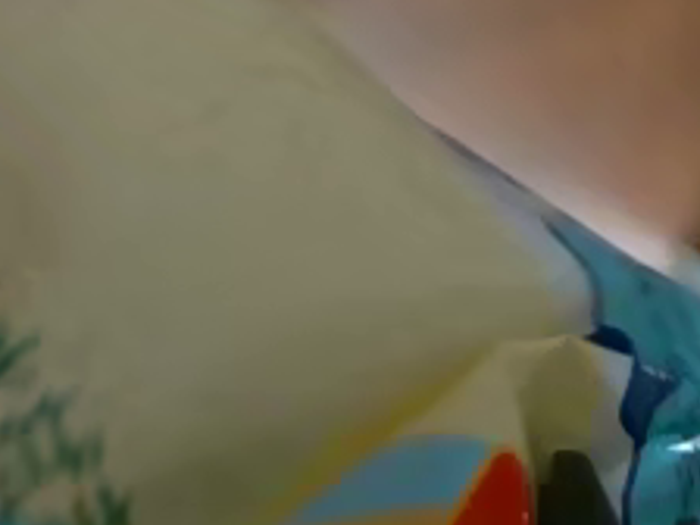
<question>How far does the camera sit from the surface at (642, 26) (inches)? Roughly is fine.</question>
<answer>~17 inches</answer>
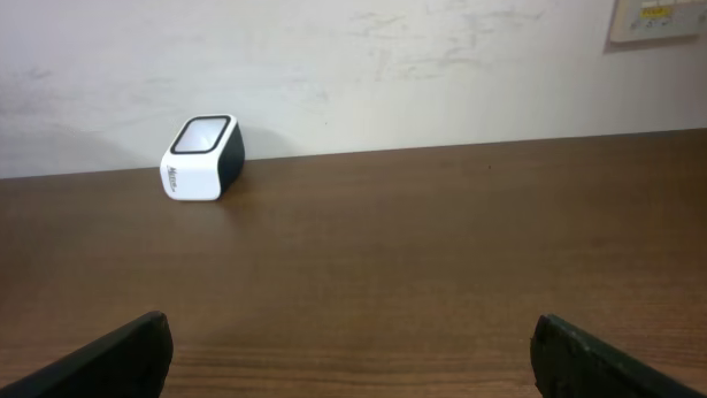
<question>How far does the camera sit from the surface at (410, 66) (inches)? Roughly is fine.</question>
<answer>~22 inches</answer>
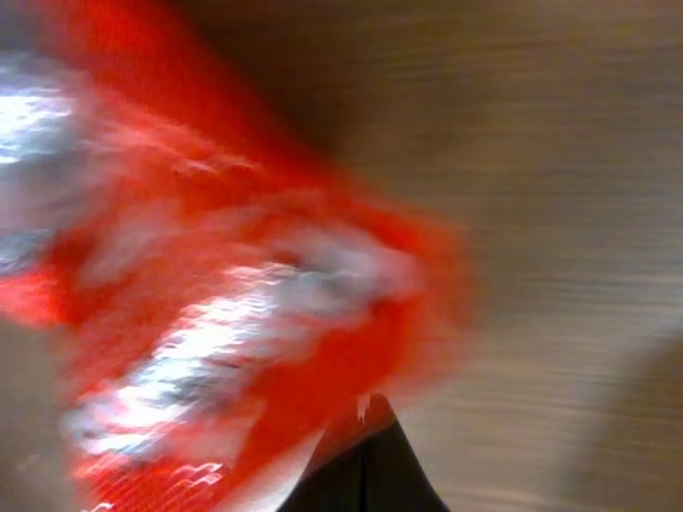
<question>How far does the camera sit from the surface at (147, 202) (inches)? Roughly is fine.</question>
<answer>~3 inches</answer>
